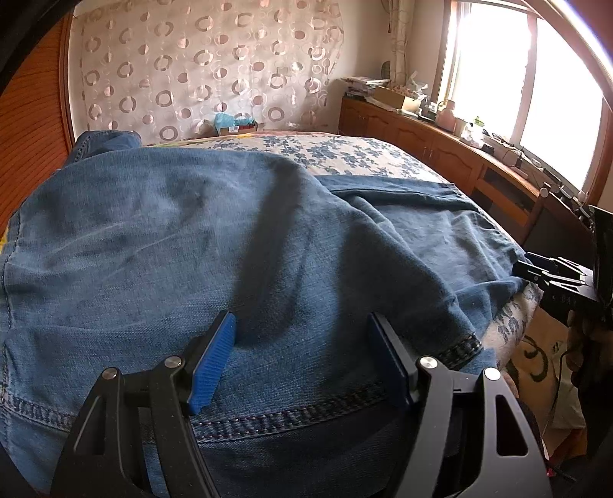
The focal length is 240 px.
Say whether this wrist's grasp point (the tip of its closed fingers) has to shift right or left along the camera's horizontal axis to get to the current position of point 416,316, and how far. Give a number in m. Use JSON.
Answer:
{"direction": "right", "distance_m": 0.063}

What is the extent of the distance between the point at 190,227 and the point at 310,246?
8.1 cm

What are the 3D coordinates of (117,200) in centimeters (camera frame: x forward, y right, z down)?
(12.6, -12.9, -4.0)

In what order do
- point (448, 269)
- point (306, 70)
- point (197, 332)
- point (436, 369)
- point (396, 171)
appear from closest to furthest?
point (436, 369), point (197, 332), point (448, 269), point (396, 171), point (306, 70)

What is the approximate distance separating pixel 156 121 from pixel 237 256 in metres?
1.993

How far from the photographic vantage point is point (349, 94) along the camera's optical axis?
176.1cm

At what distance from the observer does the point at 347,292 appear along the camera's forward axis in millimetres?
130

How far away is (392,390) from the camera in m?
0.071

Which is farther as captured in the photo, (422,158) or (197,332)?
(422,158)

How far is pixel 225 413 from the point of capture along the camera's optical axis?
8.1 cm

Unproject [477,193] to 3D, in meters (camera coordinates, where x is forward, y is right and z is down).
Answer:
(1.029, 1.002, -0.357)

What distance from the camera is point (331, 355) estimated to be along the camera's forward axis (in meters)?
0.107

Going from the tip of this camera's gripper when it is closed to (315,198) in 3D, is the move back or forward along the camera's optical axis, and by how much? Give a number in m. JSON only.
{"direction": "forward", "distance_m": 0.045}

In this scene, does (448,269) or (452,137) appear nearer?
(448,269)

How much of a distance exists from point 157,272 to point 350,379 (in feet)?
0.403

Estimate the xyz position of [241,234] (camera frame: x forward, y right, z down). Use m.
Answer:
(0.157, -0.040, -0.015)

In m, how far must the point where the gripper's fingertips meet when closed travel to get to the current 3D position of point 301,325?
0.018

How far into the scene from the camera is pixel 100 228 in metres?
0.115

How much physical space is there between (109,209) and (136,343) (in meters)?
0.094

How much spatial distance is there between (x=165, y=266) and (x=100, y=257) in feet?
0.161

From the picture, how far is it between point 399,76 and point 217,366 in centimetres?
226.0

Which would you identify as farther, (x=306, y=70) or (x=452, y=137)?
(x=306, y=70)

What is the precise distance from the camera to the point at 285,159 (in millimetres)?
219

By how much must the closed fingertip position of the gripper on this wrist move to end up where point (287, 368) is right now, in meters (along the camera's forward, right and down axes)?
(-0.030, -0.006, 0.017)

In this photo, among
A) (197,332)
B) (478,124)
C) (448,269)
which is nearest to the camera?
(197,332)

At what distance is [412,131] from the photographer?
1330 millimetres

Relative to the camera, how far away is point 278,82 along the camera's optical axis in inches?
61.84
